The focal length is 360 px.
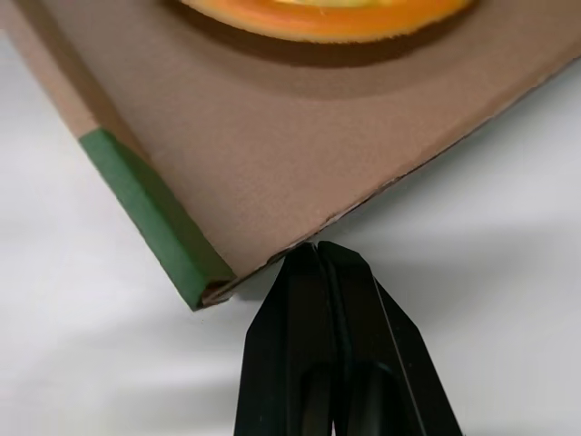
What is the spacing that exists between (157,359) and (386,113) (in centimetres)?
10.5

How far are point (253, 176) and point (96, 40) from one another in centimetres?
6.9

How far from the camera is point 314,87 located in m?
0.116

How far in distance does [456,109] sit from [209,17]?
0.088m

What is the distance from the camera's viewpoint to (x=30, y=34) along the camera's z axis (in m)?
0.087

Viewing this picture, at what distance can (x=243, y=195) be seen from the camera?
0.358 feet

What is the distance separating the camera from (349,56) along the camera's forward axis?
4.66 inches

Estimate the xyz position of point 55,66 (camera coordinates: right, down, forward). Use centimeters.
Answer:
(-5.6, -3.6, 8.3)

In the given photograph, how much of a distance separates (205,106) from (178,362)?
80 millimetres

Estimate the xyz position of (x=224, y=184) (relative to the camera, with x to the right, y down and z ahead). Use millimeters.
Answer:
(-21, -11, 109)

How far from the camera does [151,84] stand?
0.115m

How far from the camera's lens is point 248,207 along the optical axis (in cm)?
10.9

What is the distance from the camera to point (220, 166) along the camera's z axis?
4.35 inches

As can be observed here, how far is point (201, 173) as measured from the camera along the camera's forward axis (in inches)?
4.31

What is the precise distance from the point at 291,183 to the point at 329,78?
3.7 cm

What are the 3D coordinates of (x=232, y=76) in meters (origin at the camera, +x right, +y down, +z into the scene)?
(-0.020, -0.047, 0.116)

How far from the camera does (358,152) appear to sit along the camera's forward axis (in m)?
0.114

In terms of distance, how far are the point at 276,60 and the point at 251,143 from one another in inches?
1.18
